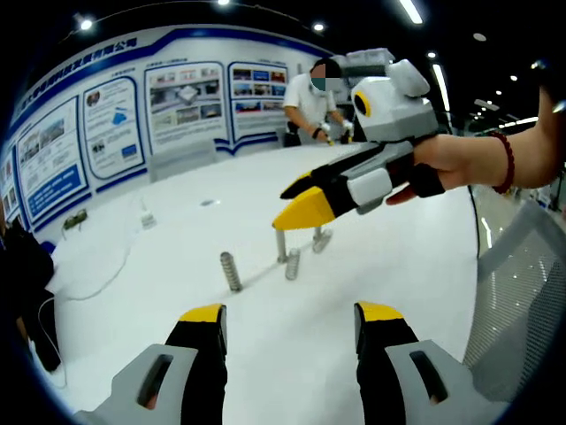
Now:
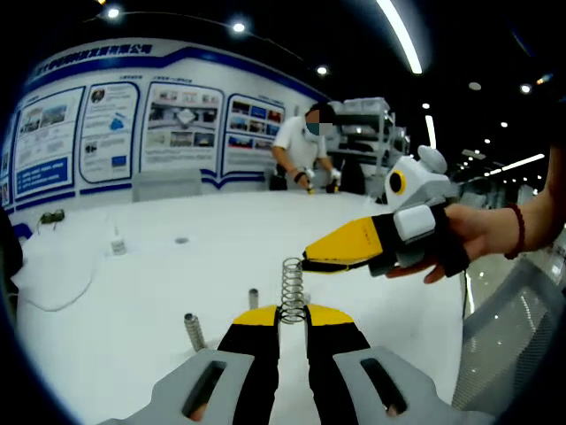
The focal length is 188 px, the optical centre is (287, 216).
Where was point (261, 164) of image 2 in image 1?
[272, 124]
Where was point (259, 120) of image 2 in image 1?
[263, 83]
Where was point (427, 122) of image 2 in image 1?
[435, 72]
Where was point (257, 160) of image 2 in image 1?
[268, 121]
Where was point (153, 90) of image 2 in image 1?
[149, 77]
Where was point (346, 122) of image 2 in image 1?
[352, 74]
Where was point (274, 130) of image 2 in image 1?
[280, 90]
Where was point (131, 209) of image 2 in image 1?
[152, 188]
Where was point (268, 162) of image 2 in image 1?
[279, 121]
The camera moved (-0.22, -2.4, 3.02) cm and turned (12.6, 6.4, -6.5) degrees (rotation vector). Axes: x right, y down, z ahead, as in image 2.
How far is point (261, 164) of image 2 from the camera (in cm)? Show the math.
In image 1: (272, 124)
Lens distortion: too large to triangulate
Depth ~ 261.8 cm
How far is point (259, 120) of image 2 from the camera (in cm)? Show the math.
In image 1: (263, 83)
Lens distortion: too large to triangulate
Depth ~ 236.7 cm
